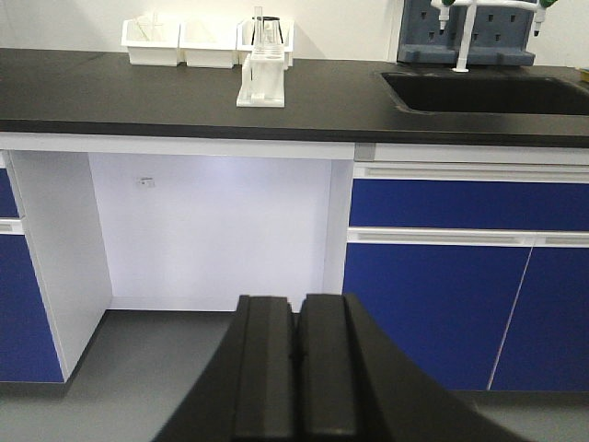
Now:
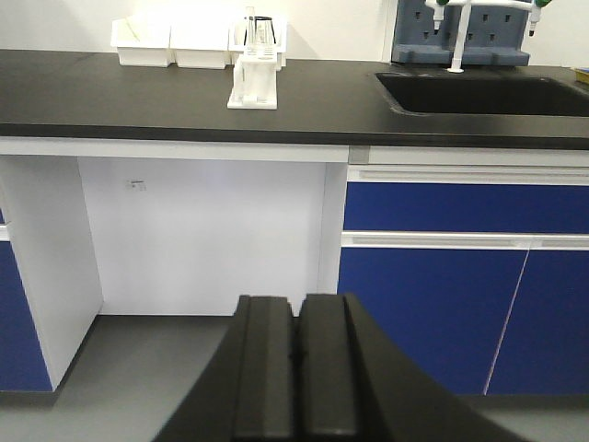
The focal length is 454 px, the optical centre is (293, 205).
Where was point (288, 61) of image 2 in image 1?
[295, 60]
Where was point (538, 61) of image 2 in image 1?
[543, 61]
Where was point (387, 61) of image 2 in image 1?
[393, 60]
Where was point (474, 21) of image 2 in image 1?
[479, 21]
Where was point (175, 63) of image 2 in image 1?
[184, 62]
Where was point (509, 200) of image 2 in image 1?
[513, 197]
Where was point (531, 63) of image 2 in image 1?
[536, 64]
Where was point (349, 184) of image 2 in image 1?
[355, 181]
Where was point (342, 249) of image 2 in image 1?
[348, 244]
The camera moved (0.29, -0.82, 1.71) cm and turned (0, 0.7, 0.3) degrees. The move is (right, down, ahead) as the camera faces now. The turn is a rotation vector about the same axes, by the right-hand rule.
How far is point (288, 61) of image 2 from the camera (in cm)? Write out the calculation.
In image 1: (295, 60)
Lens distortion: small
Without the rotation = (295, 60) rotated by (0, -0.7, -0.3) degrees = (289, 60)
Shift in x = 289 - 288 = 1 px, too small to triangulate
Depth ≈ 141.1 cm
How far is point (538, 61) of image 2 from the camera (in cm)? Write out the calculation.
In image 1: (543, 61)
Lens distortion: small
Without the rotation = (543, 61) rotated by (0, -0.7, -0.3) degrees = (535, 61)
Shift in x = 535 - 538 = -3 px, too small to triangulate
Depth ≈ 151.1 cm
